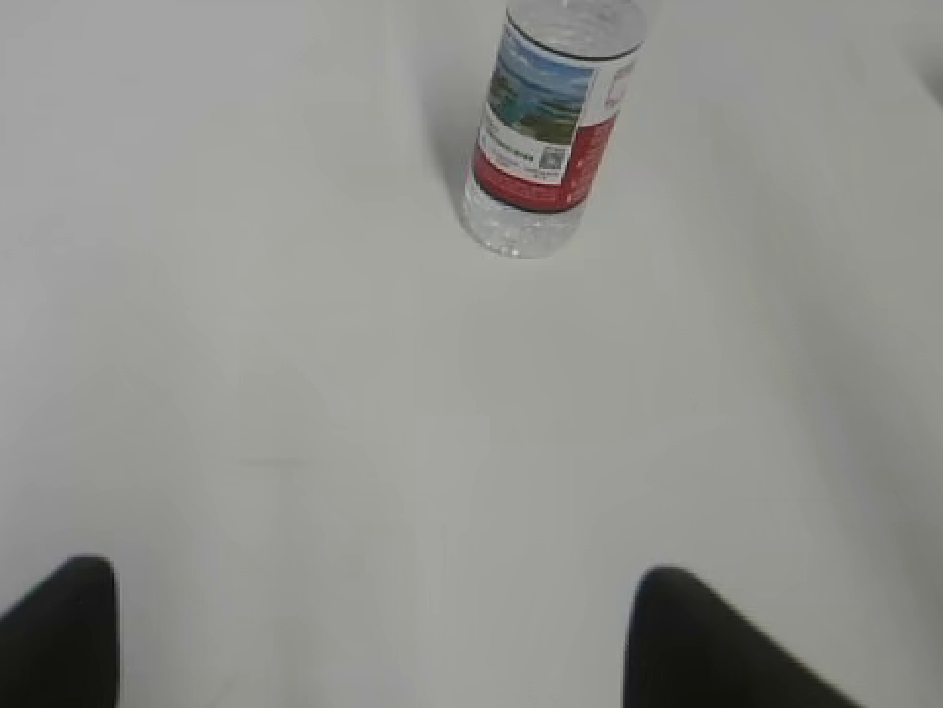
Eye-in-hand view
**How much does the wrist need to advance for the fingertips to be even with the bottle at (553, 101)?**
0.328 metres

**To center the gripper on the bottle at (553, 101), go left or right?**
right

